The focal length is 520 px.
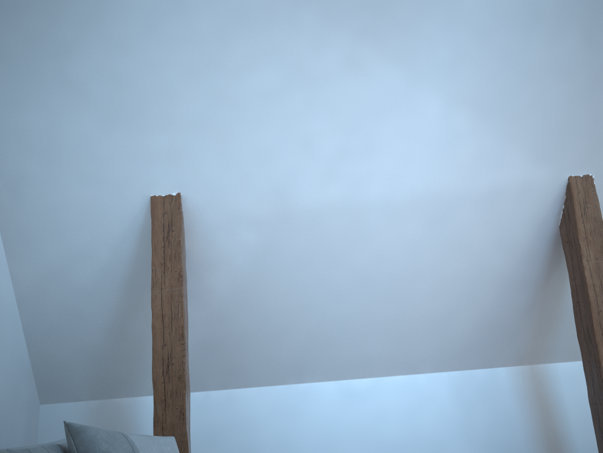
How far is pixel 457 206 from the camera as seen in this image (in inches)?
111

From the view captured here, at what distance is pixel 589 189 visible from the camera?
2.83m

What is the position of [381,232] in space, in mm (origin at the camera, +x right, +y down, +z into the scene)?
(433, 34, 2832)

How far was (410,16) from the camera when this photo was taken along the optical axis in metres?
2.46

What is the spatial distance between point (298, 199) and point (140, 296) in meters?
1.00

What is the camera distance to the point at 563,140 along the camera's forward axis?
276 cm

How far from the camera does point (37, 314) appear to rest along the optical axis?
9.13ft

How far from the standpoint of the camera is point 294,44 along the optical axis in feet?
8.04

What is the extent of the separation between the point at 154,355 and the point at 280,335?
0.77 metres

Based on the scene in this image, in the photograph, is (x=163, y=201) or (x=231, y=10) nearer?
(x=231, y=10)

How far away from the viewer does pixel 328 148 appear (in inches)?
104

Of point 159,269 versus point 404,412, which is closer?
point 159,269

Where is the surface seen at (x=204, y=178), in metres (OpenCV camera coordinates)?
(-0.49, -0.24, 2.62)

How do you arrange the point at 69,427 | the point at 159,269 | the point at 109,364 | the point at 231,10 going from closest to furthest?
the point at 69,427 → the point at 231,10 → the point at 159,269 → the point at 109,364

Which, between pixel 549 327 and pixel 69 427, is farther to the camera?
pixel 549 327

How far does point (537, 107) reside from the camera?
8.80 ft

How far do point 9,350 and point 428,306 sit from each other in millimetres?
2252

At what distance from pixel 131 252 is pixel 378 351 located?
1.52 metres

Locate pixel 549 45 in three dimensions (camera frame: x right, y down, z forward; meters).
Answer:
(1.22, -0.89, 2.58)

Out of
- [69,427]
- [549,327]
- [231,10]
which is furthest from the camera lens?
[549,327]

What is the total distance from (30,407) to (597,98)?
3.44 meters

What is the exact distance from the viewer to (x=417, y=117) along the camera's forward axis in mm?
2632

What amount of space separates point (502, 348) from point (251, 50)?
7.43 feet
